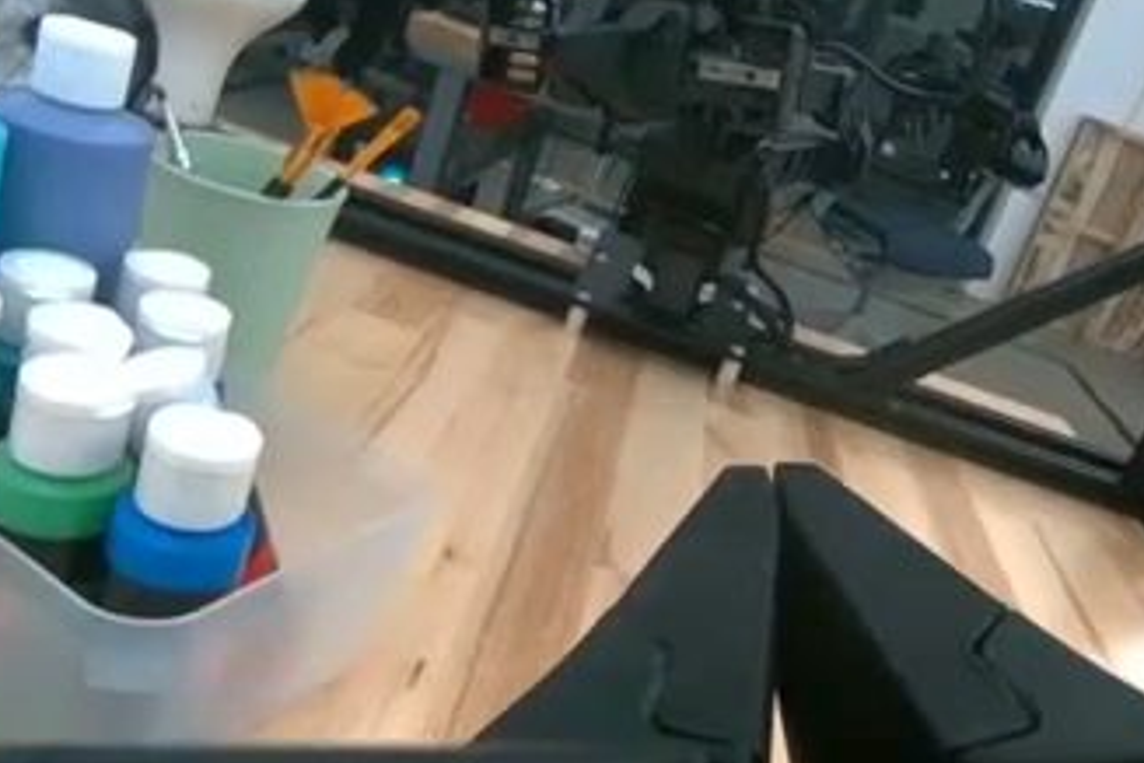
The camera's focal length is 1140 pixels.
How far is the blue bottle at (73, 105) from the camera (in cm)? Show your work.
True size ~ 7.1 cm
Endpoints: (49, 250), (87, 22)
Size in pixels = sqrt((87 - 49)**2 + (250 - 22)**2) = 231 px
Depth = focal length * true size / size in pixels = 1140 * 7.1 / 231 = 35.0 cm
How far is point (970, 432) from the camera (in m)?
0.794
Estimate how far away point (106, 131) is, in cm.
34.5
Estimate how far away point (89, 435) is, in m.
0.280
